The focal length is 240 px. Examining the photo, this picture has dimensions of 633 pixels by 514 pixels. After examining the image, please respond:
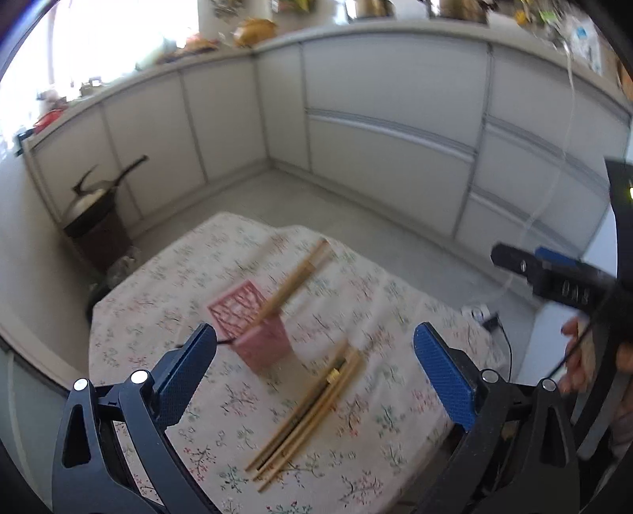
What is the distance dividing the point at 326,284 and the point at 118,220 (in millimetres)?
917

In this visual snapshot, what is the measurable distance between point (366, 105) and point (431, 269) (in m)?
0.616

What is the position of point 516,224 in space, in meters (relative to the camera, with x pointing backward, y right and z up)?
(-0.525, 0.578, 0.099)

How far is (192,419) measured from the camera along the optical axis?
258mm

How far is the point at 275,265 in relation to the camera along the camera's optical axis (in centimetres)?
47.2

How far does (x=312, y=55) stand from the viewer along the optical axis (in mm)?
715

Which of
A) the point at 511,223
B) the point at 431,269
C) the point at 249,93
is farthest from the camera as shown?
the point at 249,93

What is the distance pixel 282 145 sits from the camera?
1.204 m

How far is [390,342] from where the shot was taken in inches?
13.41

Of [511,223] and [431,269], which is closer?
[511,223]

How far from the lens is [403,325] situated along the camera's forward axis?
1.174 ft

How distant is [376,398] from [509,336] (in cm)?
59.5

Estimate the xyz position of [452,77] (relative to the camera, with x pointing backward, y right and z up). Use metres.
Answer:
(-0.443, 0.365, 0.488)

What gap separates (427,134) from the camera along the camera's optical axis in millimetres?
617

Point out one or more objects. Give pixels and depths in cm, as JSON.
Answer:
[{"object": "floral tablecloth", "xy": [396, 426], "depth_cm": 24.7}, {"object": "pink lattice holder", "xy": [258, 330], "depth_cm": 26.0}]

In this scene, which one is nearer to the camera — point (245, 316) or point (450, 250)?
point (245, 316)

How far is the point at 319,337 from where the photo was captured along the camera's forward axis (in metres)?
0.354

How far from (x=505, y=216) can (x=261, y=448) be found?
0.785 meters
